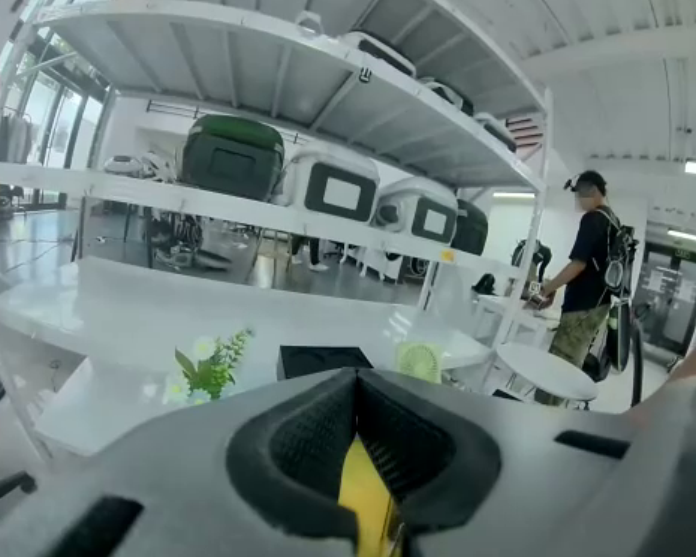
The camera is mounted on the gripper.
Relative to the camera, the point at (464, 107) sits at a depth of 68 centimetres.
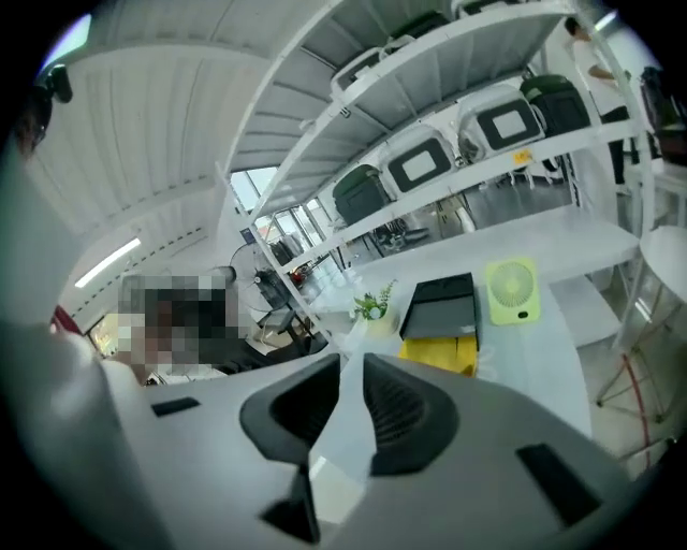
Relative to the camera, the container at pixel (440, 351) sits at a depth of 38 centimetres.
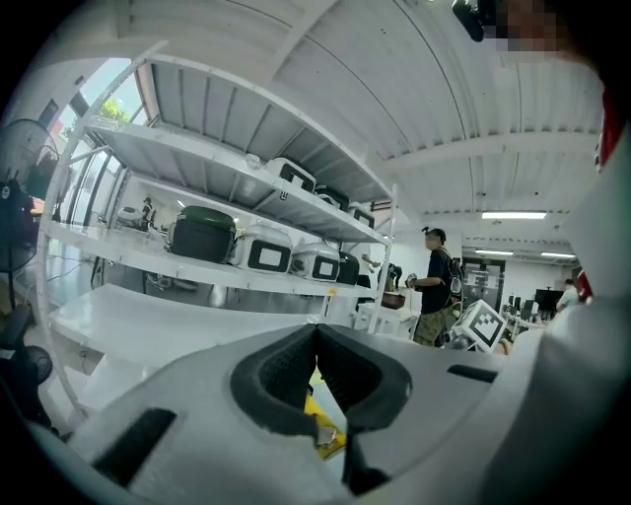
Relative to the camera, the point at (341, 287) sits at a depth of 87 centimetres.
